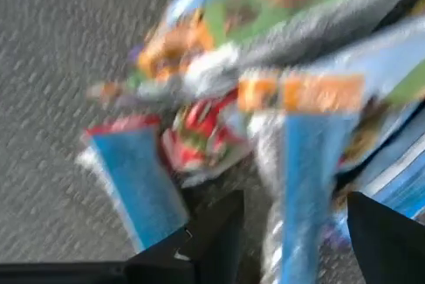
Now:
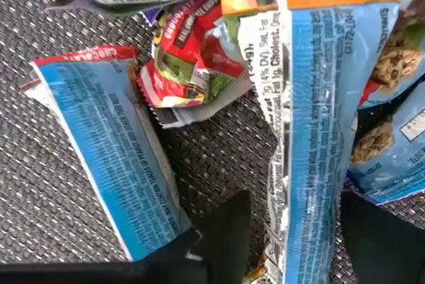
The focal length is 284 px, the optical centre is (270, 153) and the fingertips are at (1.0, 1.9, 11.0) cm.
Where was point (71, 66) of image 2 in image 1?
[114, 136]
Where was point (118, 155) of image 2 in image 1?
[148, 206]
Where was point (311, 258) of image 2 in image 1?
out of view
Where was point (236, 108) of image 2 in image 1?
[238, 168]
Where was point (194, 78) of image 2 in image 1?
[208, 147]
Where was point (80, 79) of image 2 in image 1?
[122, 147]
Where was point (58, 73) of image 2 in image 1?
[106, 142]
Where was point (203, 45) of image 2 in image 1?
[216, 125]
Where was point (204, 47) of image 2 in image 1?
[217, 126]
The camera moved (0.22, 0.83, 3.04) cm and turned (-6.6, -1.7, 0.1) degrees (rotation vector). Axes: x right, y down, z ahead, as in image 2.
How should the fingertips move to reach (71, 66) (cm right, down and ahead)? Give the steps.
Match in image 1: (114, 136)
Lens distortion: small
With the camera's turn undone = (114, 136) rotated by (6.6, 1.7, -0.1) degrees = (123, 104)
Disparity in x = 123 − 71 = 52 px
Pixels from centre = 123 − 270 = -147 px
Depth = (focal length × move right − pixels from centre × move ahead) ÷ disparity = (284 × 0.22 − (-147) × 3.04) ÷ 52 = (62.48 − (-446.88)) ÷ 52 = 509.36 ÷ 52 = 9.8 cm
Right of the camera = (x − centre x) × depth ÷ focal length = (71 − 270) × 9.8 ÷ 284 = -6.9 cm
Down from the camera = (y − centre y) × depth ÷ focal length = (66 − 153) × 9.8 ÷ 284 = -3.0 cm
From the fingertips = (right, down, depth) − fingertips = (-6.9, -3.0, 9.8) − (1.0, 1.9, 11.0) = (-7.9, -4.9, -1.2) cm
Between the fingers? no
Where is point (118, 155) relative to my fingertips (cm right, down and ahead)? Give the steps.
Match in image 1: (148, 206)
Lens distortion: small
With the camera's turn undone = (148, 206) rotated by (6.6, 1.7, -0.1) degrees = (160, 172)
Disparity in x = 160 − 118 = 42 px
Pixels from centre = 160 − 270 = -110 px
Depth = (focal length × move right − pixels from centre × move ahead) ÷ disparity = (284 × 0.22 − (-110) × 3.04) ÷ 42 = (62.48 − (-334.4)) ÷ 42 = 396.88 ÷ 42 = 9.4 cm
Right of the camera = (x − centre x) × depth ÷ focal length = (118 − 270) × 9.4 ÷ 284 = -5.0 cm
Down from the camera = (y − centre y) × depth ÷ focal length = (155 − 153) × 9.4 ÷ 284 = 0.1 cm
From the fingertips = (right, down, depth) − fingertips = (-5.0, 0.1, 9.4) − (1.0, 1.9, 11.0) = (-6.0, -1.8, -1.6) cm
Between the fingers? no
